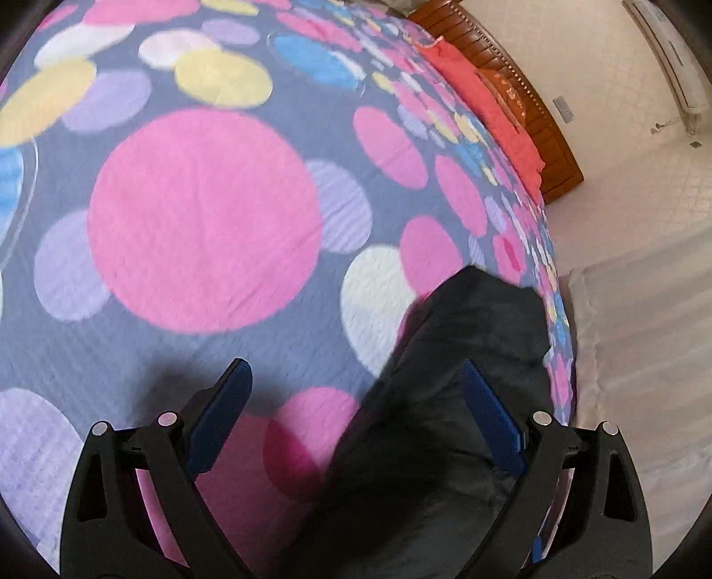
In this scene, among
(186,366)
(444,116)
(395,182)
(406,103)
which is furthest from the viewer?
(444,116)

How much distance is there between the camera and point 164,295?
0.119m

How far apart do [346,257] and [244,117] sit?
0.149 m

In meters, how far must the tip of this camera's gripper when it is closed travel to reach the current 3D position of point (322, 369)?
0.051

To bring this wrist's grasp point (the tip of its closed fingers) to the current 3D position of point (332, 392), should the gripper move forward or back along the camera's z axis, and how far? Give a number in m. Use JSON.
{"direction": "forward", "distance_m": 0.042}

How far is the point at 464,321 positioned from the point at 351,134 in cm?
22.7

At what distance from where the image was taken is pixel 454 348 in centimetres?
17.6

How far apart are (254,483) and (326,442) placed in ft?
0.181

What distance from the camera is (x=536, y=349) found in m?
0.180

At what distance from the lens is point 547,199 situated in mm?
1404

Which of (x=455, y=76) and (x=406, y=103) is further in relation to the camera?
(x=455, y=76)

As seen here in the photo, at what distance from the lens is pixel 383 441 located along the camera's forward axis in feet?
0.476

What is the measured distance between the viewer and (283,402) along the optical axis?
149 millimetres

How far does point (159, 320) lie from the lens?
115 millimetres

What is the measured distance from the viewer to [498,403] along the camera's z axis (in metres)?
0.076

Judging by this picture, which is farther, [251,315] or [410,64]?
[410,64]

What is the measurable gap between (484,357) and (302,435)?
13.0cm

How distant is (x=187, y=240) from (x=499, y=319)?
0.712 feet

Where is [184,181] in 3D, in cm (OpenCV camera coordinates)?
(-10.8, -6.8, 13.8)

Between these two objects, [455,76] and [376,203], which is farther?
[455,76]

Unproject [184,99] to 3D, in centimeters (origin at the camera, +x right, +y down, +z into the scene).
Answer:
(-13.5, -14.8, 14.4)

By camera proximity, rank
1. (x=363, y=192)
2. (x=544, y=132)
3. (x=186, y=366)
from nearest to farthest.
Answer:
1. (x=186, y=366)
2. (x=363, y=192)
3. (x=544, y=132)

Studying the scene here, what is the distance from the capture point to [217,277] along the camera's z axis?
143 millimetres

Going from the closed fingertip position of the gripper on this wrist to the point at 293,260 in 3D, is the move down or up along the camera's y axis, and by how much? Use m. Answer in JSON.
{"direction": "up", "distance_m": 0.054}

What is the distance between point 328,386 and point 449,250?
0.232 metres

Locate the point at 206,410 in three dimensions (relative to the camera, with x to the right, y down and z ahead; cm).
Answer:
(-4.7, 3.8, 7.0)

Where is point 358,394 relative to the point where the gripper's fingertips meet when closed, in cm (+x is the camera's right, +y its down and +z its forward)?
(0.1, 4.0, 5.4)
